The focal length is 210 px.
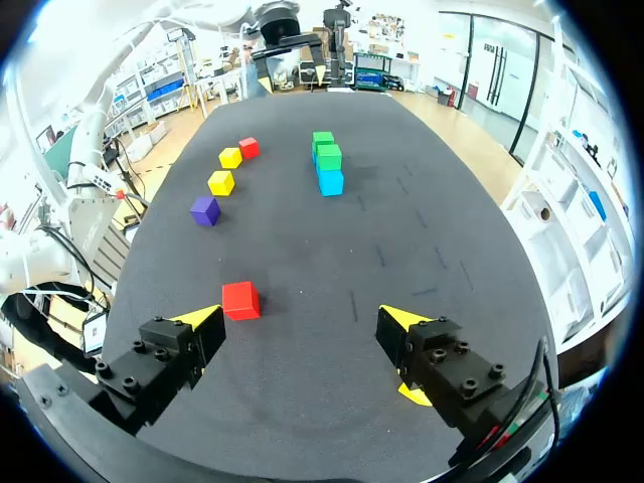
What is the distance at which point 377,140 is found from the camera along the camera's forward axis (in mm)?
421

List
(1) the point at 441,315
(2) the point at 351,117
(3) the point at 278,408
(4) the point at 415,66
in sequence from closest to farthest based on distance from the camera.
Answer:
(3) the point at 278,408 → (1) the point at 441,315 → (2) the point at 351,117 → (4) the point at 415,66

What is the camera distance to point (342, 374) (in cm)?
16.6

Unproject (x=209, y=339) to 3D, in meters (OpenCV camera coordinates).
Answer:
(-0.046, 0.049, 0.083)

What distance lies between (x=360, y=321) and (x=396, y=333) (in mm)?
130

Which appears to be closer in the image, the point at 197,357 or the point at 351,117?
the point at 197,357

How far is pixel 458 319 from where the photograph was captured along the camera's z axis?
0.18 m

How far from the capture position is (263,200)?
31.2 cm

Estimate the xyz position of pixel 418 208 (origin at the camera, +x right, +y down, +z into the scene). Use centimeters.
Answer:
(16.6, -3.9, 28.9)

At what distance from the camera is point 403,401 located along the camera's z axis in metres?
0.14

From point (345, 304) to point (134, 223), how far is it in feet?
3.87

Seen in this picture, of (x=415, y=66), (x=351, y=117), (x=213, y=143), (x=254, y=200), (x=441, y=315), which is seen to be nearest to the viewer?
(x=441, y=315)

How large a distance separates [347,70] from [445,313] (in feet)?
12.89

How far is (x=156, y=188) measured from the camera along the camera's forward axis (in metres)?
1.63

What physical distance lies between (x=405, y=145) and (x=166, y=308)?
527 mm

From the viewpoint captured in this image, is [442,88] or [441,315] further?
[442,88]

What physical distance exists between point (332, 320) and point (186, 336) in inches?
6.35

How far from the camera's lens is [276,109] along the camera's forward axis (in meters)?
0.57

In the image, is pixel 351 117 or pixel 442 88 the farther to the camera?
pixel 442 88

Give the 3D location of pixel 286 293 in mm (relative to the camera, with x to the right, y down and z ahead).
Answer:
(-23, 63, 222)

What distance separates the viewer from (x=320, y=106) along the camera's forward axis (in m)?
0.57

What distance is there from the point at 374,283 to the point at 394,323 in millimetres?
148

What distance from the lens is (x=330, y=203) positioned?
0.989ft
